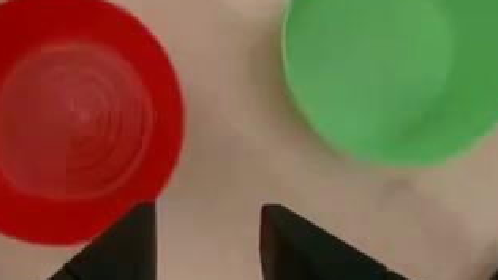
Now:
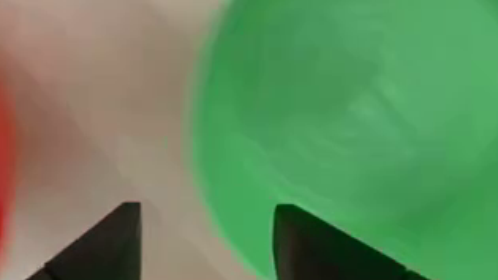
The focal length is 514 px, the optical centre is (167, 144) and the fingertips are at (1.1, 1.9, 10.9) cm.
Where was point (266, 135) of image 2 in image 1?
[316, 82]
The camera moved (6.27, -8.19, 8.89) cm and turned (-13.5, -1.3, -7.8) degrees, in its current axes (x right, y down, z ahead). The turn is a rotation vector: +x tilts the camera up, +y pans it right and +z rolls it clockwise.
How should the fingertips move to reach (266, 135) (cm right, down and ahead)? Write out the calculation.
In image 1: (316, 82)
Lens distortion: small
Corrected for the turn = (316, 82) rotated by (13.5, 1.3, 7.8) degrees = (353, -24)
Disparity in y = -24 − 135 = -159 px
Pixels from centre = -24 − 144 = -168 px
Depth = (focal length × move down − pixels from centre × move ahead) / disparity = (514 × (-8.19) − (-168) × 8.89) / (-159) = (-4209.66 − (-1493.52)) / (-159) = -2716.14 / (-159) = 17.1 cm
Right of the camera = (x − centre x) × depth / focal length = (266 − 167) × 17.1 / 514 = 3.3 cm
Down from the camera = (y − centre y) × depth / focal length = (135 − 144) × 17.1 / 514 = -0.3 cm
Offset = (right, down, depth) − fingertips = (3.3, -0.3, 17.1) − (1.1, 1.9, 10.9) = (2.2, -2.2, 6.2) cm
Between the fingers? no
